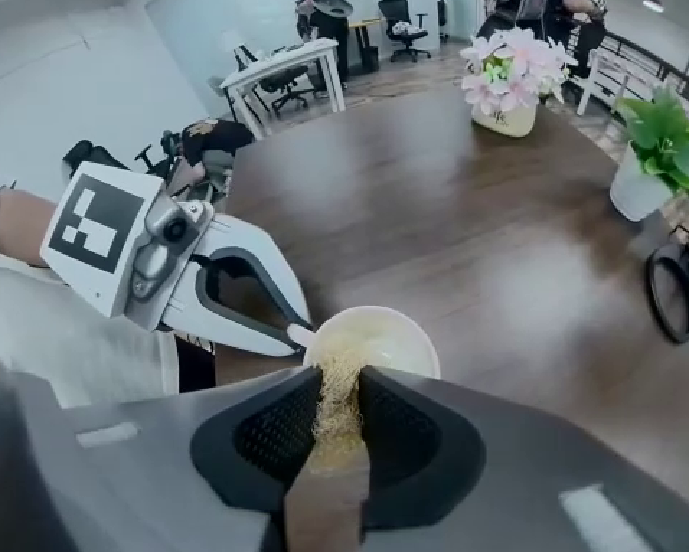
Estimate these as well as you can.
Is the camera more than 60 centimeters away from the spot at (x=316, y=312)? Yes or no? no
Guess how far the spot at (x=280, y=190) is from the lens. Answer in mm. 357 millimeters, roughly.
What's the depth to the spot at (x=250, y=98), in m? 2.091 meters, roughly.
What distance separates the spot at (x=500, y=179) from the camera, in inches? Roughly 10.6 inches from the viewpoint.
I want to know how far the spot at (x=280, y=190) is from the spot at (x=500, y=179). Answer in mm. Straight line: 361 millimeters.
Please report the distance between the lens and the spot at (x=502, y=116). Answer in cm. 28.2 centimeters or so.
